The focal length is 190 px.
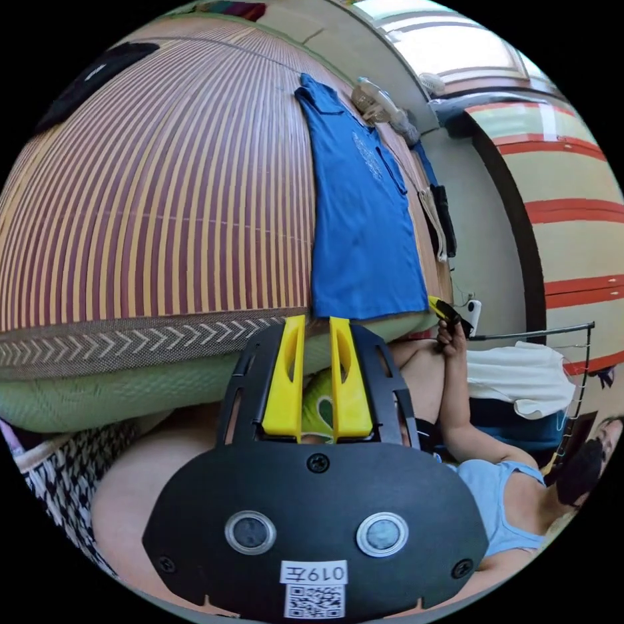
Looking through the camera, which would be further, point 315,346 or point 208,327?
point 315,346

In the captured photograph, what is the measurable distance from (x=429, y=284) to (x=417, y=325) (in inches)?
12.08

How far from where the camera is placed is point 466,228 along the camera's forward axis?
1.809 metres

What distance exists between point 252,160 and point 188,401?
39.9 cm

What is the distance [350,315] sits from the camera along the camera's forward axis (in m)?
0.424

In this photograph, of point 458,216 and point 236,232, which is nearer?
point 236,232

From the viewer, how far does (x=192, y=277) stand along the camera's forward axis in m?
0.197

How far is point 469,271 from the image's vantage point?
6.203ft

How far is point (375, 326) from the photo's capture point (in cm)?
54.6

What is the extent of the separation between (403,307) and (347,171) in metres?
0.507

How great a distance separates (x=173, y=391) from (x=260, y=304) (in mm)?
171

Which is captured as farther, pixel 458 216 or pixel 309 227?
pixel 458 216

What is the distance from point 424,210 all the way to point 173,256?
172.4 cm

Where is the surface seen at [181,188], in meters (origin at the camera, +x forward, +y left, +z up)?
(0.179, 0.172, 0.165)

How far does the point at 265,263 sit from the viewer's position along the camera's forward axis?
0.269m

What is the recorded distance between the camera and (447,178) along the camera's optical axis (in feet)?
5.872

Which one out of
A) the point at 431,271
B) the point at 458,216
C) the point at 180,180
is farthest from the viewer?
the point at 458,216

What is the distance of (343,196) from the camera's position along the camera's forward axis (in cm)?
43.4

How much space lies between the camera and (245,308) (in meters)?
0.245

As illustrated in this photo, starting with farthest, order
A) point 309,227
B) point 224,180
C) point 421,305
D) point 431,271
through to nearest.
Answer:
point 431,271 > point 421,305 > point 309,227 > point 224,180

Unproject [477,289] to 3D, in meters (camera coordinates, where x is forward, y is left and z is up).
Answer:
(1.839, -2.133, 0.316)

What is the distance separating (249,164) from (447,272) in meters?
2.088

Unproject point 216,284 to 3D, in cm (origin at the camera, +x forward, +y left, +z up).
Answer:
(21.8, 12.1, 3.6)
